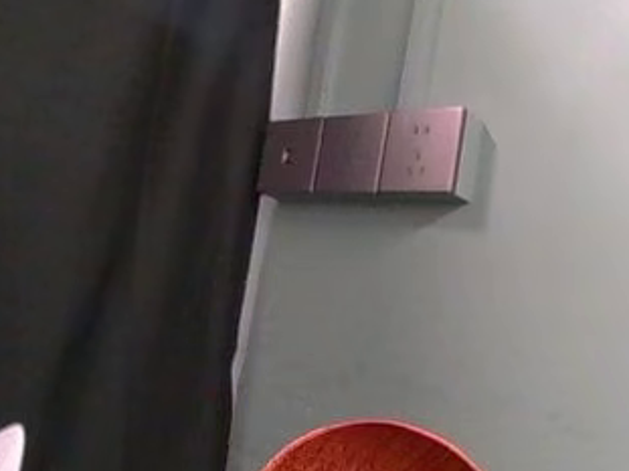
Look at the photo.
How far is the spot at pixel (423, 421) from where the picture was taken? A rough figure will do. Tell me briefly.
It's 30 inches away.

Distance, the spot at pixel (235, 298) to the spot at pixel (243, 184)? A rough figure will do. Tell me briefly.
That's roughly 5 inches.

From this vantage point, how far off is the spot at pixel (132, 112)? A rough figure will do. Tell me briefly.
Maybe 35 inches.

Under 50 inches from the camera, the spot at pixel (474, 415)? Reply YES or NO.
YES

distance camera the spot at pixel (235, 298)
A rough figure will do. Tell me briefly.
I'd estimate 36 inches.

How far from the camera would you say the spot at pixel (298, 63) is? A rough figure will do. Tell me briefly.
37 inches.

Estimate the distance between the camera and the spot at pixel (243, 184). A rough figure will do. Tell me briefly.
Estimated at 36 inches.

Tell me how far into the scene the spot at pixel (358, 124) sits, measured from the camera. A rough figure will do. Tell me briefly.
33 inches from the camera.

